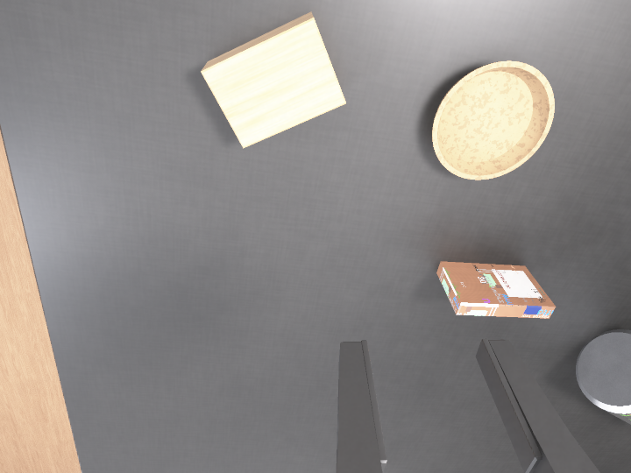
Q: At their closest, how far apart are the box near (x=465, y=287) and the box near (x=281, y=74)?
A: 141 millimetres
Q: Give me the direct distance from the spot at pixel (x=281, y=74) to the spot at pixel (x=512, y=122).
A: 136 millimetres
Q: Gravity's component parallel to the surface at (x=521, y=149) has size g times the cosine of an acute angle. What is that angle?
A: 26 degrees
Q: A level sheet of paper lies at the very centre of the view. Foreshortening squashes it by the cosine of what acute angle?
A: 34 degrees
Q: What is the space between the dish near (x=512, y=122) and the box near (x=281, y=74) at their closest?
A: 51 millimetres
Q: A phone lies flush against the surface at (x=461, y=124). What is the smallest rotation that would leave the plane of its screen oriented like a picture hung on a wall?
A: 90 degrees
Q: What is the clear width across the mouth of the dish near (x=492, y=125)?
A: 61 millimetres
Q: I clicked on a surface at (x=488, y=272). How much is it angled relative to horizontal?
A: 90 degrees
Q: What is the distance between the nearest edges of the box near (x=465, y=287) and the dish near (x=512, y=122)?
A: 70 millimetres
